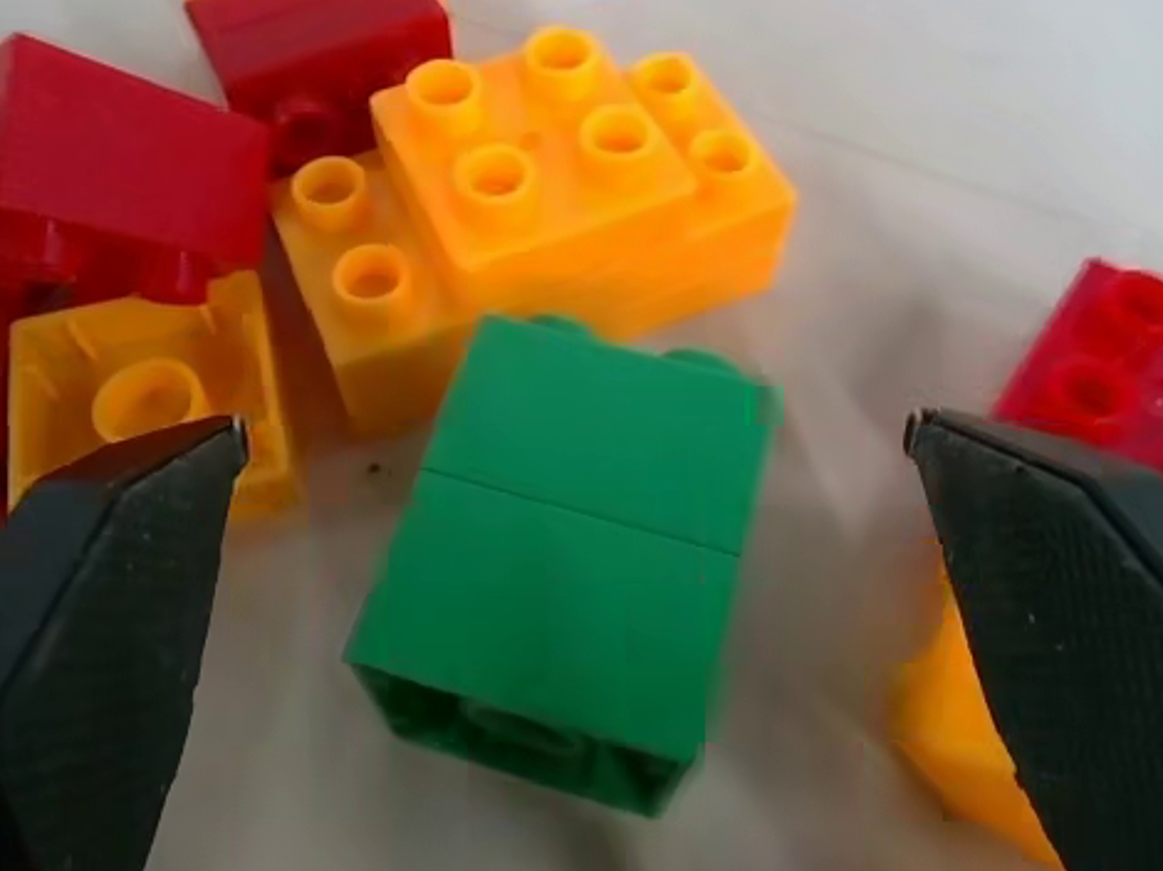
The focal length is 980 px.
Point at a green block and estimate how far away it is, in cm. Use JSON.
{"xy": [567, 562], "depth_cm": 9.7}
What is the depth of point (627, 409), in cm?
10.8
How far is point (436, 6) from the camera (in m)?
0.146
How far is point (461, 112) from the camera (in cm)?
12.7
